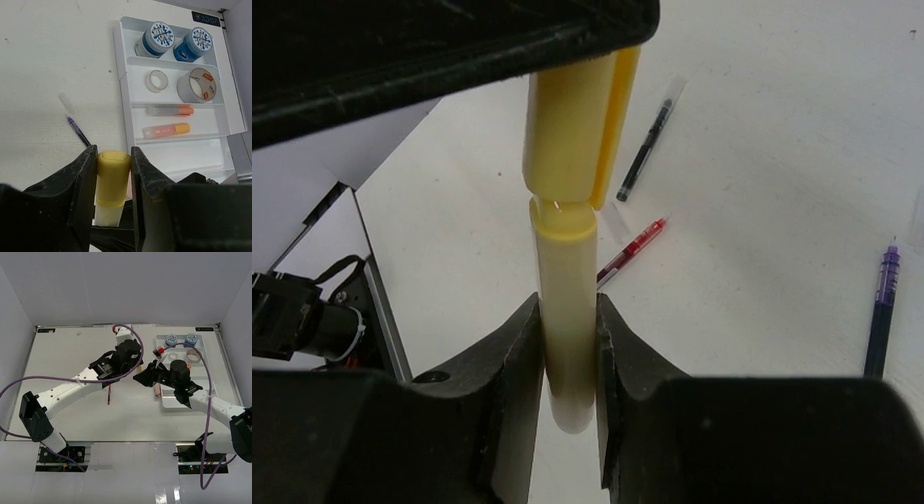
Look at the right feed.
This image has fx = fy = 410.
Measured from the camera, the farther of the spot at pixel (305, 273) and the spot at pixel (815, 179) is the spot at pixel (305, 273).
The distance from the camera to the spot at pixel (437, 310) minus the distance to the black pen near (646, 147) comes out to 6.4 cm.
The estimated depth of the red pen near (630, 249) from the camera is 35.3 cm.
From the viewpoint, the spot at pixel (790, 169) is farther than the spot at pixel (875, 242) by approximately 5.0 cm.
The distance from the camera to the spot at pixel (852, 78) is 32.5 cm.
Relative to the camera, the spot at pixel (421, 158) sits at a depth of 61.0 cm.
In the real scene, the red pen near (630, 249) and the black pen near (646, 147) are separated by 10.8 cm, point to point.
